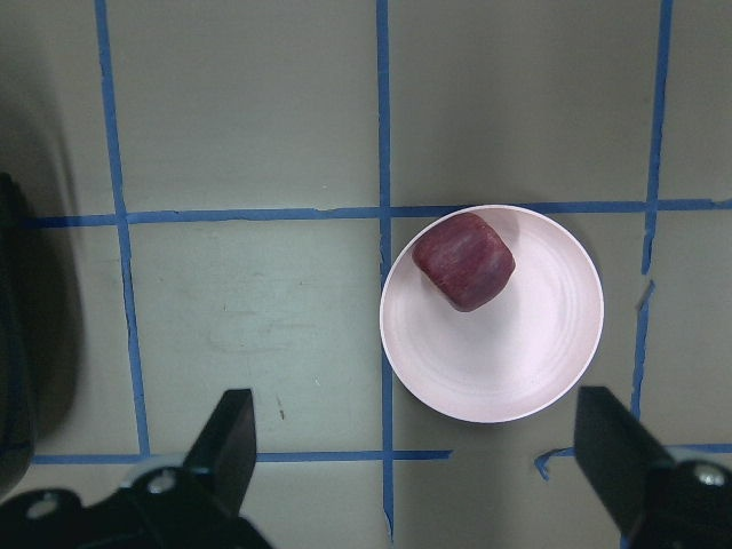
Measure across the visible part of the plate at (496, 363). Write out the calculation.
True size ≈ 19.6 cm
Edge pixels: (392, 363), (592, 263)
Size in pixels = √((592 - 392)² + (363 - 263)²) = 224 px
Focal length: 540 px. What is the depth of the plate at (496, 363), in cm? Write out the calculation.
Distance from the camera = focal length × true size / size in pixels = 540 × 19.6 / 224 = 47.2 cm
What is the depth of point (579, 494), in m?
0.531
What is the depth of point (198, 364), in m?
0.508
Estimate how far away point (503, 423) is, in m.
0.518
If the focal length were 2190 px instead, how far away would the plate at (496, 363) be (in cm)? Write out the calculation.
Distance from the camera = focal length × true size / size in pixels = 2190 × 19.6 / 224 = 191.6 cm
